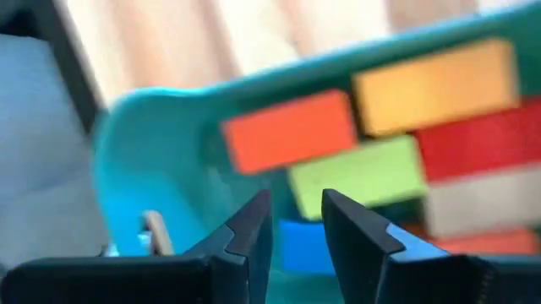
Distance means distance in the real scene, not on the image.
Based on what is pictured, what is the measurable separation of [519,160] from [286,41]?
0.430 feet

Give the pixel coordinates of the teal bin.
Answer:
(144, 169)

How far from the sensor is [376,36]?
0.509 ft

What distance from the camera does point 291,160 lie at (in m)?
0.133

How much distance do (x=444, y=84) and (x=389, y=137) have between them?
0.032 meters

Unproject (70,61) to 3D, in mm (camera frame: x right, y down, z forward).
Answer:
(-132, -59, 175)

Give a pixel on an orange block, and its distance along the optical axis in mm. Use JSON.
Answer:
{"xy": [286, 130], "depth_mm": 129}

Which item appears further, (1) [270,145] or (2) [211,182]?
(2) [211,182]

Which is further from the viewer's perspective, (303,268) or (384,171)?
(303,268)

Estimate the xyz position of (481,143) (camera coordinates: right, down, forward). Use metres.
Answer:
(0.095, -0.004, 0.127)

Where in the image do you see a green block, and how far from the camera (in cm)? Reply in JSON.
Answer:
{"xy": [355, 177], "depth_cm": 13.8}

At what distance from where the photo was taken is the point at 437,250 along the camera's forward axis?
0.060 meters

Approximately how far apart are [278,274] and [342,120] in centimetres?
10.6

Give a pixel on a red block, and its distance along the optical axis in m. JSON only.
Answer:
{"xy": [483, 138], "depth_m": 0.126}

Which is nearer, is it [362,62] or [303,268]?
[362,62]

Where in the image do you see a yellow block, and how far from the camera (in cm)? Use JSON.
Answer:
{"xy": [435, 84], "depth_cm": 11.9}

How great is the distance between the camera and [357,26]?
0.155 metres

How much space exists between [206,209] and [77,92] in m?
0.116

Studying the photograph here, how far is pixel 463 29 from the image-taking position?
4.82 inches

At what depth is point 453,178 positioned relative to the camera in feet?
0.435

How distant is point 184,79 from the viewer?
0.560ft

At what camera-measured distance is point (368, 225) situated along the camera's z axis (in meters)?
0.073
